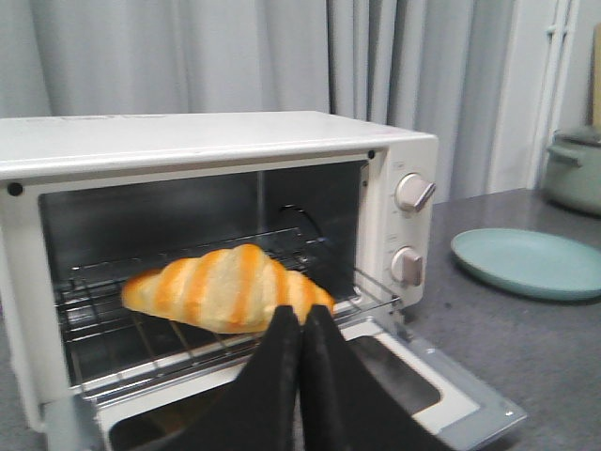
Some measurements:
0.04 m of clearance, enough for the bread?
Answer:
Nope.
camera to the oven distance pls
(in m)
Answer:
0.513 m.
Actual length of the bread, please. (in m)
Answer:
0.131 m.
